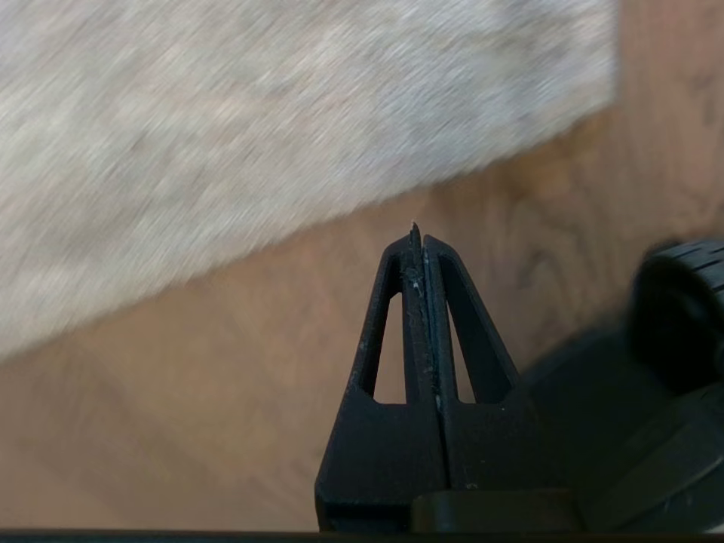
the depth at the spot at pixel [243, 503]?
Answer: The spot at pixel [243, 503] has a depth from the camera of 613 mm.
Are the camera and the spot at pixel [541, 233] less than 610 mm apart? Reply YES or NO.
Answer: YES.
Quick one: depth of the spot at pixel [673, 194]?
Answer: The distance between the lens and the spot at pixel [673, 194] is 458 mm.
Find the distance between the spot at pixel [497, 121] and the camera.
Answer: By my estimate, the spot at pixel [497, 121] is 355 mm from the camera.
does the camera sit more than 700 mm from the spot at pixel [232, 307]
Reply YES or NO.
Answer: NO.
I want to know how far the spot at pixel [608, 238] is from the camera.
Answer: The camera's distance to the spot at pixel [608, 238] comes out to 475 mm.
